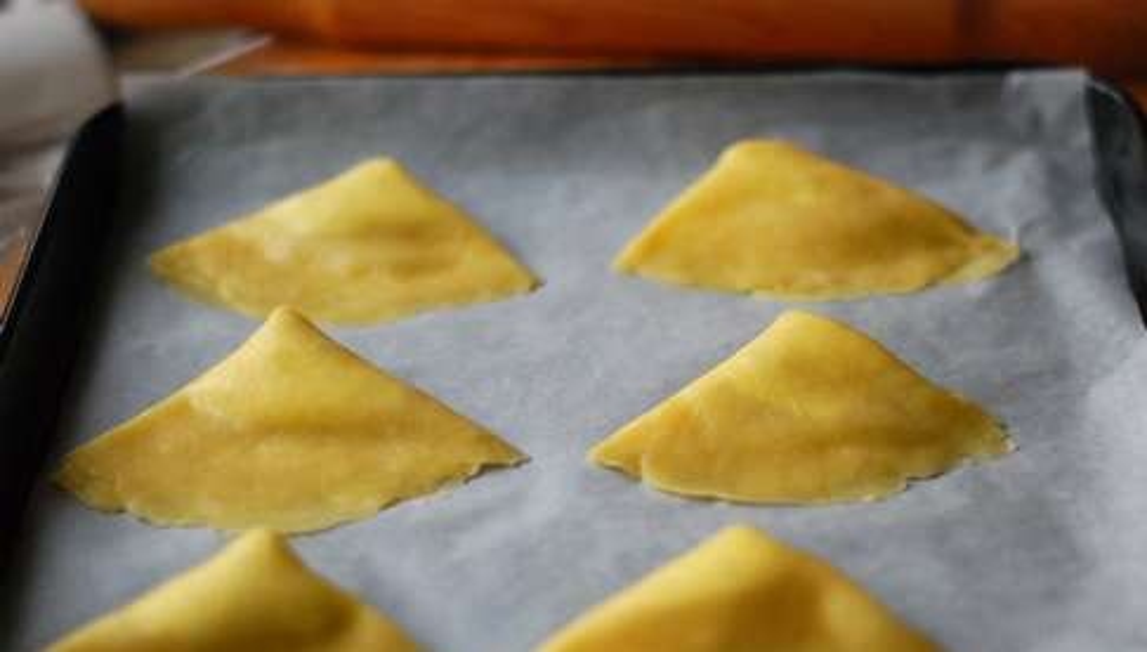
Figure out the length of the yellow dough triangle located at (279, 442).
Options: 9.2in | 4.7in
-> 4.7in
